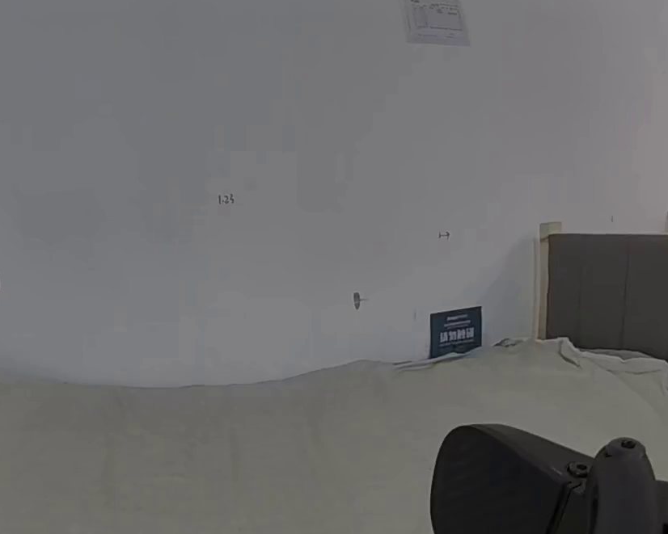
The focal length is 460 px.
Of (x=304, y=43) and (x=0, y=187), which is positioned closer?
(x=0, y=187)

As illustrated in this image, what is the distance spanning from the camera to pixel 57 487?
21.55 inches

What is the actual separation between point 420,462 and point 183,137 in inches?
36.04

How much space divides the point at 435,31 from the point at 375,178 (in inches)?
19.97

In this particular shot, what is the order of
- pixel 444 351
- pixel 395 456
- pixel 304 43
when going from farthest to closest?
pixel 444 351 → pixel 304 43 → pixel 395 456

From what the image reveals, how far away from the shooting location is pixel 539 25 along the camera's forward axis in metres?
1.399

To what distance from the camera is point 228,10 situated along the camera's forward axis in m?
1.093

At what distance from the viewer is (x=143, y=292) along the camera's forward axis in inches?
43.22

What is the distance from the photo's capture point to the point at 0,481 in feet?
1.710

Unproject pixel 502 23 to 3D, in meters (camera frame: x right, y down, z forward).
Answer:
(0.612, -0.755, 1.350)

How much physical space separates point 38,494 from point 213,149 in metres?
0.890

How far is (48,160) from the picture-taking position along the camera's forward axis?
3.254 feet

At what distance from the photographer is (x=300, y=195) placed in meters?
1.194

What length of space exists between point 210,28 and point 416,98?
61.6cm

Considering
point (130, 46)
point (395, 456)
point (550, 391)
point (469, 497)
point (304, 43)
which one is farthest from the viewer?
point (304, 43)

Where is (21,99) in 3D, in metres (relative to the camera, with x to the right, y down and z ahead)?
(-0.809, -0.442, 0.950)

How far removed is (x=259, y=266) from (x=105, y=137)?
1.724 ft

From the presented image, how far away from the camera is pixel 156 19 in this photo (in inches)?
40.82

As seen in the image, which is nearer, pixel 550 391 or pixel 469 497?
pixel 469 497

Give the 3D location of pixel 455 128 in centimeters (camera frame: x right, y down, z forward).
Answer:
(37.6, -38.9, 131.5)

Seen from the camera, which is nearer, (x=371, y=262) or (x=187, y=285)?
(x=187, y=285)

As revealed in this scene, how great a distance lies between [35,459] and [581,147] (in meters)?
1.755

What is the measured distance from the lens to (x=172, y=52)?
106.0 centimetres
